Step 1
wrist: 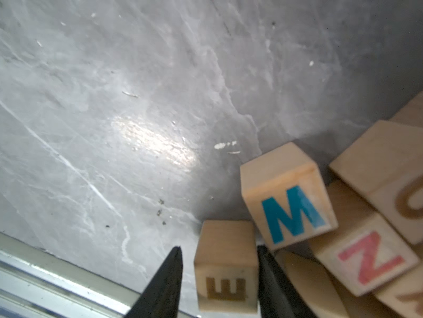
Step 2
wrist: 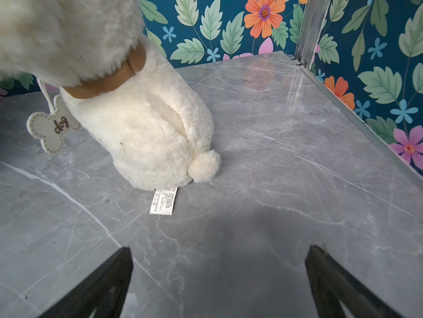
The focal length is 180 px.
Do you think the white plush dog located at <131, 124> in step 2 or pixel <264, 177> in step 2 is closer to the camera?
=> Looking at the white plush dog located at <131, 124> in step 2 and pixel <264, 177> in step 2, the camera sits closer to the white plush dog located at <131, 124> in step 2.
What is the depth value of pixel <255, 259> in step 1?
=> From the lens, pixel <255, 259> in step 1 is about 8.4 cm away.
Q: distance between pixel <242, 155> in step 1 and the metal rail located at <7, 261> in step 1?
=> A straight line from pixel <242, 155> in step 1 to the metal rail located at <7, 261> in step 1 would be 18.9 cm long.
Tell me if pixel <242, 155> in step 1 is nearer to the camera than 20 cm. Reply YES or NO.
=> YES
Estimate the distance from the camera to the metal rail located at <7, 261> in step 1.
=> The distance from the camera to the metal rail located at <7, 261> in step 1 is 13.4 cm.
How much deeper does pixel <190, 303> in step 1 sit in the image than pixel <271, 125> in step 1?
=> The depth gap between pixel <271, 125> in step 1 and the farther pixel <190, 303> in step 1 is 4.5 cm.
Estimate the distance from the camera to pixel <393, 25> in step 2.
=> The image puts pixel <393, 25> in step 2 at a depth of 25.2 cm.
